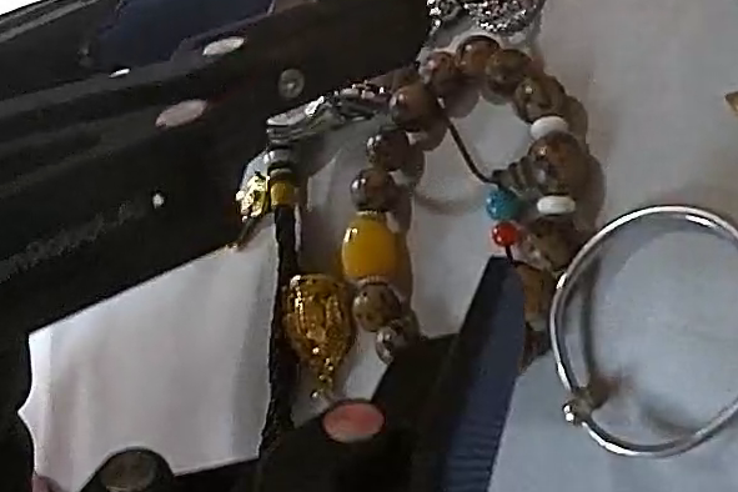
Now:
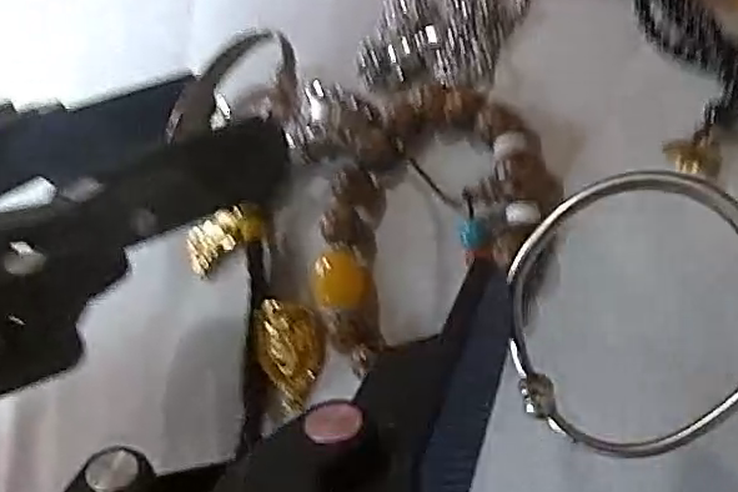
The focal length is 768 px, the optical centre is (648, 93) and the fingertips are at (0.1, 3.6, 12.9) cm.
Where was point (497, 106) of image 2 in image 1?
[540, 68]
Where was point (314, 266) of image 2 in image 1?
[344, 236]
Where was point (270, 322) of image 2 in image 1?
[299, 297]
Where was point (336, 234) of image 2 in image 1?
[368, 200]
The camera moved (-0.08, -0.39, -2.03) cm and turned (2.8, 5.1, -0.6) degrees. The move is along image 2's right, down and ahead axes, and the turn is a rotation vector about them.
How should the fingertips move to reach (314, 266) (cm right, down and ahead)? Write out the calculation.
In image 1: (344, 236)
Lens distortion: too large to triangulate
Estimated depth ≈ 19.5 cm
Right of the camera ≈ -9.3 cm
Down from the camera ≈ 4.8 cm
From the fingertips = (right, down, depth) − fingertips = (-9.3, 4.8, 19.5) − (0.1, 3.6, 12.9) = (-9.4, 1.2, 6.6) cm
Between the fingers? no
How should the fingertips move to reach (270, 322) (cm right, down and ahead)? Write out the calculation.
In image 1: (299, 297)
Lens distortion: too large to triangulate
Estimated depth ≈ 18.5 cm
Right of the camera ≈ -10.3 cm
Down from the camera ≈ 6.3 cm
From the fingertips = (right, down, depth) − fingertips = (-10.3, 6.3, 18.5) − (0.1, 3.6, 12.9) = (-10.4, 2.7, 5.6) cm
Between the fingers? no
